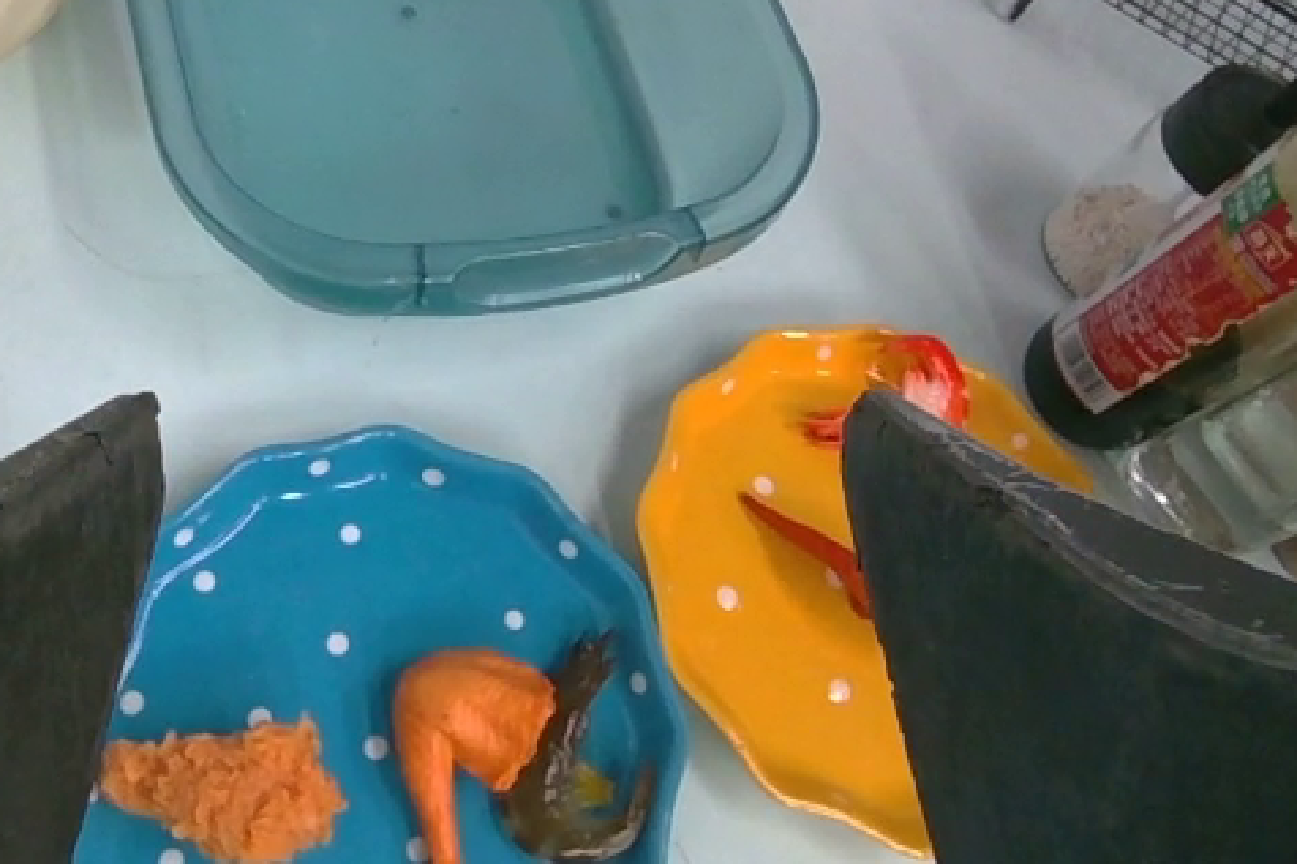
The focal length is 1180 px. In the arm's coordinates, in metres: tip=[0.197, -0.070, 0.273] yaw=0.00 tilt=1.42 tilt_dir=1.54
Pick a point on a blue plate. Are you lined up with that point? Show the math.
Blue plate: at (371, 549)
Where the gripper would land if lowered straight down: (349, 757)
Error right in the picture ~ 0.003 m
Error up in the picture ~ 0.068 m
Picture right, in the arm's axes = (cos(yaw), sin(yaw)) = (cos(0.00), sin(0.00)) = (1.000, 0.000)
Picture up, in the arm's axes = (-sin(yaw), cos(yaw)) = (0.000, 1.000)
Move = error right * picture right + error up * picture up = 0.003 * (1.000, 0.000) + 0.068 * (0.000, 1.000) = (0.003, 0.068) m
Target = tip + move = (0.197, -0.070) + (0.003, 0.068) = (0.200, -0.002) m
Distance to move = sqrt(0.003**2 + 0.068**2) = 0.068 m
Lined up (within 0.02 m)? 0.068 >= 0.02, so no
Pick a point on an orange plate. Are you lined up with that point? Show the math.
Orange plate: at (772, 650)
Where the gripper would land if lowered straight down: (349, 757)
Error right in the picture ~ 0.148 m
Error up in the picture ~ 0.041 m
Picture right, in the arm's axes = (cos(yaw), sin(yaw)) = (cos(0.00), sin(0.00)) = (1.000, 0.000)
Picture up, in the arm's axes = (-sin(yaw), cos(yaw)) = (0.000, 1.000)
Move = error right * picture right + error up * picture up = 0.148 * (1.000, 0.000) + 0.041 * (0.000, 1.000) = (0.148, 0.041) m
Target = tip + move = (0.197, -0.070) + (0.148, 0.041) = (0.345, -0.029) m
Distance to move = sqrt(0.148**2 + 0.041**2) = 0.154 m
Lined up (within 0.02 m)? 0.154 >= 0.02, so no
